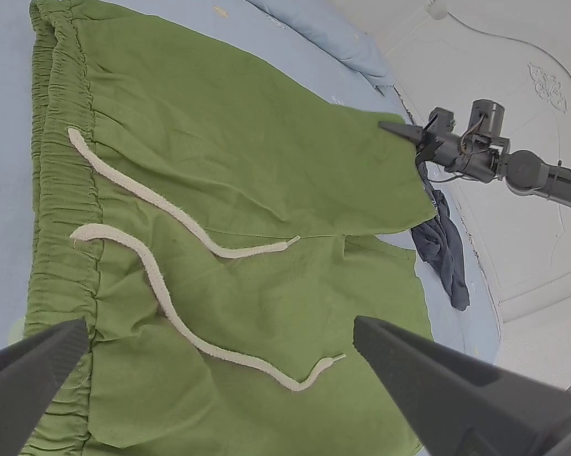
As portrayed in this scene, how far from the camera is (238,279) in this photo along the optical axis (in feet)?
0.65

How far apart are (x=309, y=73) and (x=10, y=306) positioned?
0.60 metres

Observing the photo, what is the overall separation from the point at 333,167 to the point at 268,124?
4.10 inches

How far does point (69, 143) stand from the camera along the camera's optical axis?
12.4 centimetres

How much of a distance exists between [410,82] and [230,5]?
1.07 metres

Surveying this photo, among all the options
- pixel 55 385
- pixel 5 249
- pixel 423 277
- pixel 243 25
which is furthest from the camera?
pixel 423 277

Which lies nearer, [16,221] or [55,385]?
[55,385]

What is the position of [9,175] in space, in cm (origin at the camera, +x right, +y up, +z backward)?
(-15.5, 2.4, -11.2)

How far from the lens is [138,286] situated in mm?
134

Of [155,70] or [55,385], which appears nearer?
[55,385]

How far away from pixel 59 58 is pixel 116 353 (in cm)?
19.0

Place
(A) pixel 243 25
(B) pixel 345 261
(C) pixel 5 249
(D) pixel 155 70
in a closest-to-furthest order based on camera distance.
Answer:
(C) pixel 5 249
(D) pixel 155 70
(B) pixel 345 261
(A) pixel 243 25

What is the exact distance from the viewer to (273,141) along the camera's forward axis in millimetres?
302

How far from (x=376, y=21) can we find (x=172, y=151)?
175.2 cm

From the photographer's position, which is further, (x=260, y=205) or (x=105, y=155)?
(x=260, y=205)

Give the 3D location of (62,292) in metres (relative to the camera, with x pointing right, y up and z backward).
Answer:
(-0.093, -0.032, -0.099)

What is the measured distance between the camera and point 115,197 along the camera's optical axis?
136mm

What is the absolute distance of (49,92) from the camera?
121 mm

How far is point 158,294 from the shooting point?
0.14m

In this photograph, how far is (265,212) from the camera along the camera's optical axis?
0.765 feet

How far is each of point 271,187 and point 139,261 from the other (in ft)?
0.47

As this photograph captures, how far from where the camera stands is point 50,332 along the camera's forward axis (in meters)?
0.07

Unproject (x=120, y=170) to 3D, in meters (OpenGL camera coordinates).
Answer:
(-0.094, 0.032, -0.143)
